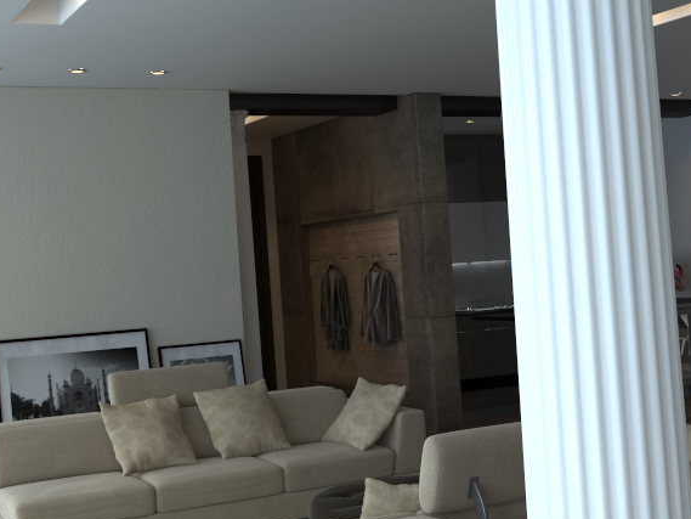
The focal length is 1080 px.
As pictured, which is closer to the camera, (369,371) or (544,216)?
(544,216)

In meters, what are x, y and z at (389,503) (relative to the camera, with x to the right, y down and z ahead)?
(0.14, 0.82, 3.65)

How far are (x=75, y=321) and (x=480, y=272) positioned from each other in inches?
264

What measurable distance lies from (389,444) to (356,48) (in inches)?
105

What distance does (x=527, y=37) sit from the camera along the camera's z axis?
115cm

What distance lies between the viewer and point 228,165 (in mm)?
8604

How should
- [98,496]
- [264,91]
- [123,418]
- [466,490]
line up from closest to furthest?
1. [466,490]
2. [98,496]
3. [123,418]
4. [264,91]

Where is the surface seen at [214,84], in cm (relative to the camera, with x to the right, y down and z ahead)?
(-103, -137, 835)

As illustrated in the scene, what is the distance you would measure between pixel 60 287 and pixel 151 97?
64.7 inches

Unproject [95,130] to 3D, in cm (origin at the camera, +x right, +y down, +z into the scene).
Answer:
(-190, -98, 806)

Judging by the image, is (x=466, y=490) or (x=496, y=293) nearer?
(x=466, y=490)

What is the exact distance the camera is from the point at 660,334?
114cm

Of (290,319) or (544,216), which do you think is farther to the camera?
(290,319)

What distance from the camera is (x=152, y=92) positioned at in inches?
327

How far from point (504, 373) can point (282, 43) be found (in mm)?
6677

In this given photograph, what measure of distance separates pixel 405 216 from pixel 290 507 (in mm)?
3976

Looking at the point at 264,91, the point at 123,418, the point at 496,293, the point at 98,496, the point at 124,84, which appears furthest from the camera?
the point at 496,293

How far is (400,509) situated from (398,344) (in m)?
6.50

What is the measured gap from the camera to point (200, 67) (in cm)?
762

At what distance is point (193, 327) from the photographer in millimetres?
8399

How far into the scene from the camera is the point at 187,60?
7.33 m

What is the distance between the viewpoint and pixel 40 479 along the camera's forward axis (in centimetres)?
611

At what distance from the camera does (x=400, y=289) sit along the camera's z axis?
33.1 ft
